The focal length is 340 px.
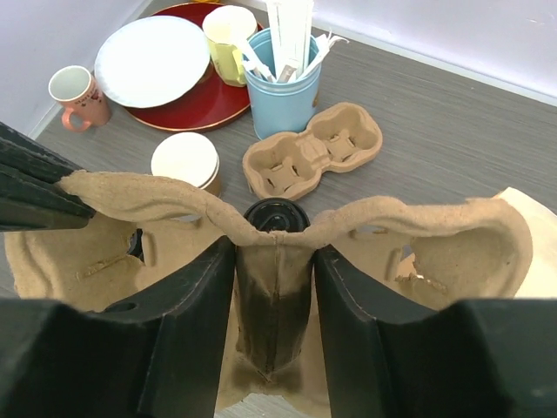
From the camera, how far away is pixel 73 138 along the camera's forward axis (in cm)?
59.9

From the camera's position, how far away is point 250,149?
0.514 m

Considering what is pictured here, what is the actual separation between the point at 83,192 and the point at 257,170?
420 millimetres

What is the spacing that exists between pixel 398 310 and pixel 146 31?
717mm

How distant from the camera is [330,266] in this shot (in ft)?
0.361

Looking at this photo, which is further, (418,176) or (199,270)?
(418,176)

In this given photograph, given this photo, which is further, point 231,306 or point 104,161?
point 104,161

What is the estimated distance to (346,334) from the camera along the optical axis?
0.080m

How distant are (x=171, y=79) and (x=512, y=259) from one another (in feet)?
1.991

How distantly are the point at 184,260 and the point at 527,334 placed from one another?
147mm

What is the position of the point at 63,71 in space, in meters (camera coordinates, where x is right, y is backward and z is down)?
(-0.347, -0.539, -0.219)

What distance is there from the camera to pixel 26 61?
0.597m

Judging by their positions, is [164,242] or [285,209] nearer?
[164,242]

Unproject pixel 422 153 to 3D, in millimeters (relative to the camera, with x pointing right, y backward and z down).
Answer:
(238, -565, -91)

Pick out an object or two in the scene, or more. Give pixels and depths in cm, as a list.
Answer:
- white plate (152, 59): 62.7 cm
- smaller two-cup pulp carrier (312, 150): 50.9 cm
- yellow-green mug (228, 30): 53.4 cm
- red tray (187, 104): 60.6 cm
- pink mug (70, 91): 54.4 cm

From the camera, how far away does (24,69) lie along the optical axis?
0.599m

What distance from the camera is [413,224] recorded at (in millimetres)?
115

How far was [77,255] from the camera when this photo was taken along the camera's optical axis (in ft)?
0.461
